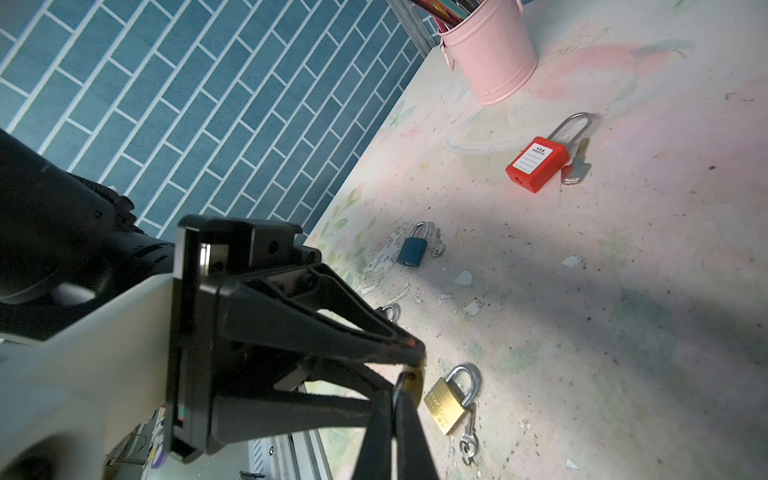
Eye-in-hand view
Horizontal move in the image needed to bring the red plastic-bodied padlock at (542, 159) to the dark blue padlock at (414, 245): left.
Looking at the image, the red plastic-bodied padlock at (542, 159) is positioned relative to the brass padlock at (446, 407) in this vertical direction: up.
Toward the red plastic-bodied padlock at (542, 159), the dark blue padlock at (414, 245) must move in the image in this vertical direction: up.
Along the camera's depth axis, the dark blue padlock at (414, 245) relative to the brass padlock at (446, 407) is farther.
